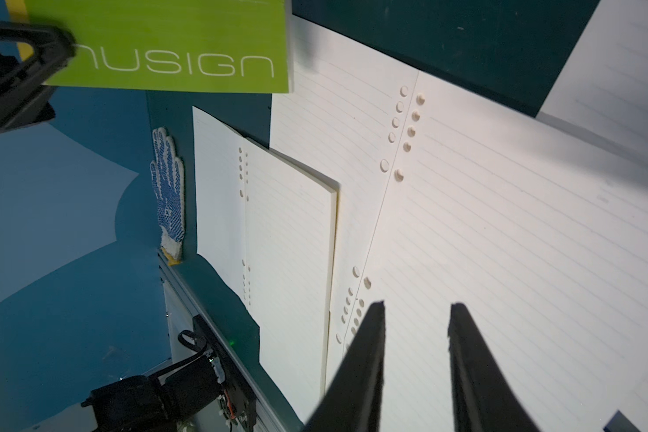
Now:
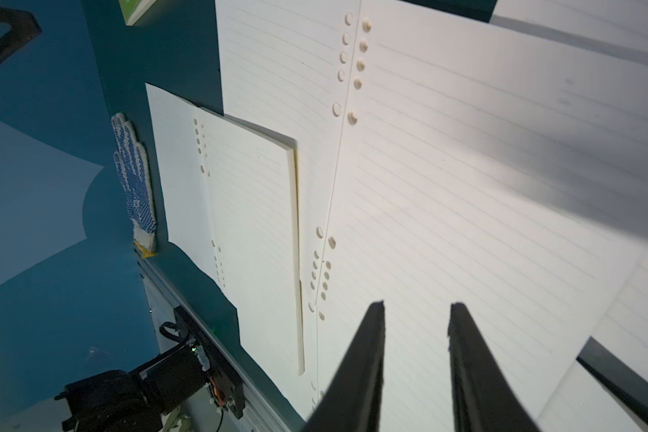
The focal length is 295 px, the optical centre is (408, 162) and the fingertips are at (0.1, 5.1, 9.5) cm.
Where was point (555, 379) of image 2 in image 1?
out of view
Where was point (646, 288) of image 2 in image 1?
out of view
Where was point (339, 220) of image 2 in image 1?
[377, 264]
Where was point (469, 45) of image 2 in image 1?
[515, 134]
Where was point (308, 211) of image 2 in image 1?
[345, 250]
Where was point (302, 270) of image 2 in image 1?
[333, 302]
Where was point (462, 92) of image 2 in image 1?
[507, 172]
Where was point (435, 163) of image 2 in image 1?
[476, 230]
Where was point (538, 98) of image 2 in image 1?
[578, 191]
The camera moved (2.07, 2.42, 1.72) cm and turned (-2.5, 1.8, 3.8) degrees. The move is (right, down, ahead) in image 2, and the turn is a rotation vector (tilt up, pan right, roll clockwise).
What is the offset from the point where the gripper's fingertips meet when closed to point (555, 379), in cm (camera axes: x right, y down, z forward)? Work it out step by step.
Match in image 1: out of view, so can't triangulate
Estimated depth ~ 13.6 cm
Right of the camera ~ 6.8 cm
Down from the camera ~ 9.4 cm
Offset = (right, down, depth) - fingertips = (6.8, 9.4, 13.6) - (0.1, 5.1, 9.5) = (6.7, 4.3, 4.1) cm
If I closed now, would that point be between the fingertips? no
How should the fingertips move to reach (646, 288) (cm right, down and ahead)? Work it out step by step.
Match in image 1: out of view, so can't triangulate
Estimated depth ~ 10.7 cm
Right of the camera ~ 8.6 cm
Down from the camera ~ 4.3 cm
Offset = (right, down, depth) - fingertips = (8.6, 4.3, 10.7) - (0.1, 5.1, 9.5) = (8.5, -0.8, 1.2) cm
If I closed now, would that point be between the fingertips? no
